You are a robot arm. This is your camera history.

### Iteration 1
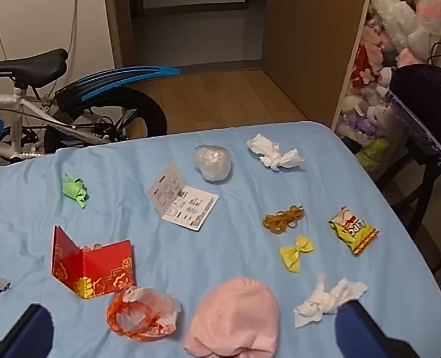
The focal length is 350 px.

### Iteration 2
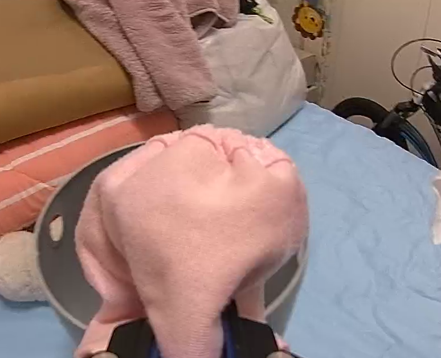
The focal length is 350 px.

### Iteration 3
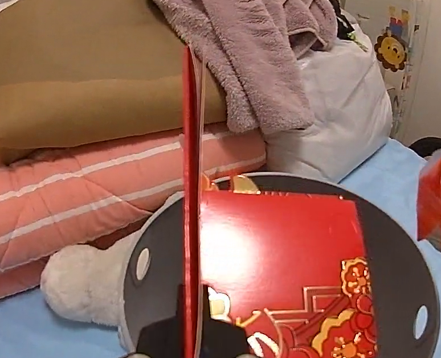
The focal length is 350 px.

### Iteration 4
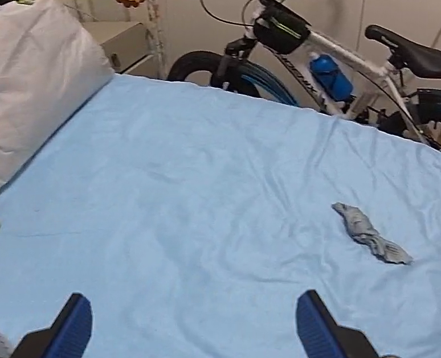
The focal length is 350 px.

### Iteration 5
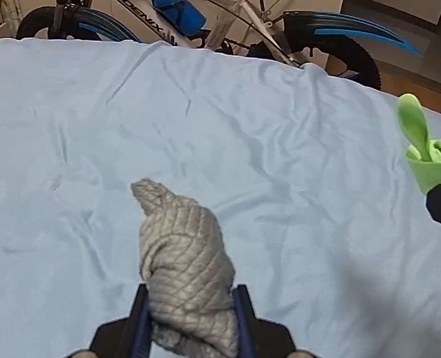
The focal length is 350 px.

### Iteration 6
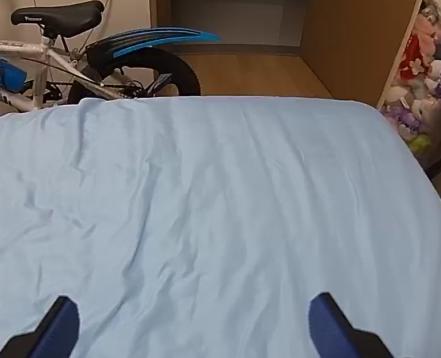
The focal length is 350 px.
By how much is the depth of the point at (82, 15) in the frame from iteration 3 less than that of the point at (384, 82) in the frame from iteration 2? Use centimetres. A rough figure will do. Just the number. 86
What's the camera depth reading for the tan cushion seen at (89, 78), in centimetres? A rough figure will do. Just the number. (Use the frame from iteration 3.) 48
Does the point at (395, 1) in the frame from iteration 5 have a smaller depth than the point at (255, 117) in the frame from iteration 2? no
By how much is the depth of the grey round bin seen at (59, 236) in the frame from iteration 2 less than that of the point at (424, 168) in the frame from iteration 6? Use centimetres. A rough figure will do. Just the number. 75
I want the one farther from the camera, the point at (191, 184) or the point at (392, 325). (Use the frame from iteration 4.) point at (191, 184)
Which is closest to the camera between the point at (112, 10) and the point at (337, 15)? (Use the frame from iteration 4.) point at (337, 15)
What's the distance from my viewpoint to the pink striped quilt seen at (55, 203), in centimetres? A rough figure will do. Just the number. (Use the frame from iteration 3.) 47
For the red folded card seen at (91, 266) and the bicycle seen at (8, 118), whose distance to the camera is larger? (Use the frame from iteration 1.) bicycle
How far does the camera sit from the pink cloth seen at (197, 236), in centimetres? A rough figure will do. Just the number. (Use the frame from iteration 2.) 8
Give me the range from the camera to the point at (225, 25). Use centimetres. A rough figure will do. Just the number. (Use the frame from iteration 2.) 70
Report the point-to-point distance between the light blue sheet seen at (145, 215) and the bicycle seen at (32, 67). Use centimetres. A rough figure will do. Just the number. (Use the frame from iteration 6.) 73
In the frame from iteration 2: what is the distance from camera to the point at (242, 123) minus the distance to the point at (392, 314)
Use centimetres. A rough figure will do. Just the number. 25
